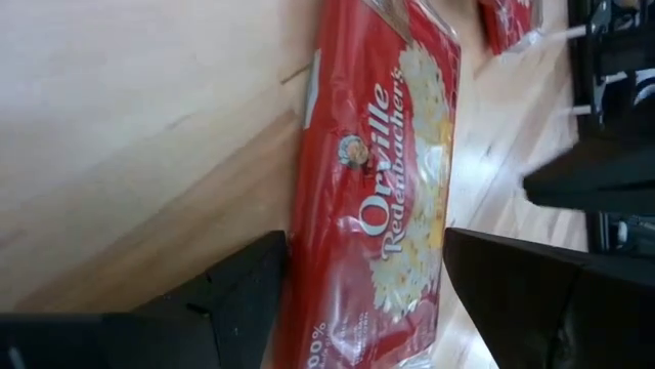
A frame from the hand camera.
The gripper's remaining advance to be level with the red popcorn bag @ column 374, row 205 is eleven millimetres.
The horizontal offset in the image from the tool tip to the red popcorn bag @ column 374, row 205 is five millimetres right.
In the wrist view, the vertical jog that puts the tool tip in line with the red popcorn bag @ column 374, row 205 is ten millimetres up.
